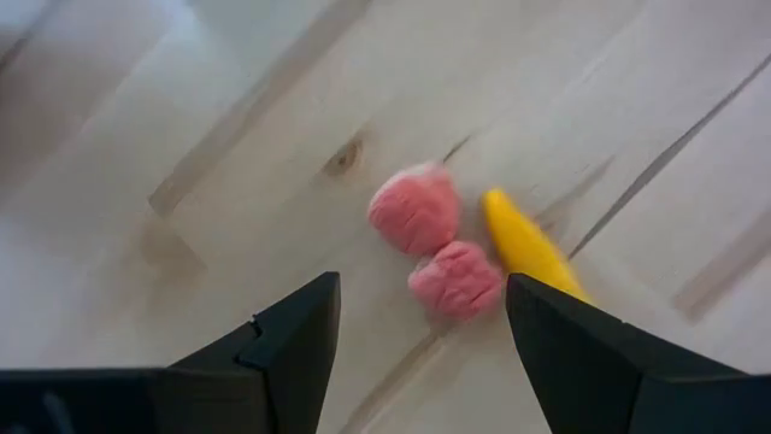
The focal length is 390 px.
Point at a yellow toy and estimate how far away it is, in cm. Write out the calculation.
Position in the image: (529, 245)
Edge pixels: (510, 273), (548, 238)
Span in the image = √((548 − 510)² + (273 − 238)²) = 52 px
Actual span ≈ 1.7 cm
Distance from the camera = focal length × actual span / span in the image = 390 × 1.7 / 52 = 12.8 cm
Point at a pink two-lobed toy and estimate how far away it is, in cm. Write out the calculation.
Position in the image: (435, 246)
Edge pixels: (397, 174), (471, 316)
Span in the image = √((471 − 397)² + (316 − 174)²) = 160 px
Actual span ≈ 5.0 cm
Distance from the camera = focal length × actual span / span in the image = 390 × 5.0 / 160 = 12.2 cm
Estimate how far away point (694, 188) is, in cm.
13.6
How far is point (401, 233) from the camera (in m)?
0.125
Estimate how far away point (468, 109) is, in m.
0.145
